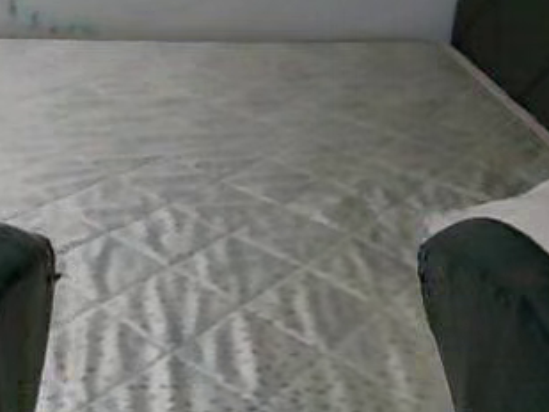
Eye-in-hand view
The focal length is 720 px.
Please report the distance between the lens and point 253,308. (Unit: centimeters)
68.8 cm.
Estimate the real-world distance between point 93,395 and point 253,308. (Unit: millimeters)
178 mm.
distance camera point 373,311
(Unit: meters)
0.702 m.
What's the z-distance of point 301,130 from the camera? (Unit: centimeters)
101.9 cm.
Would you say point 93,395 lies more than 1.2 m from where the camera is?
Nope.
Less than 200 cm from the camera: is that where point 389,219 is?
Yep.
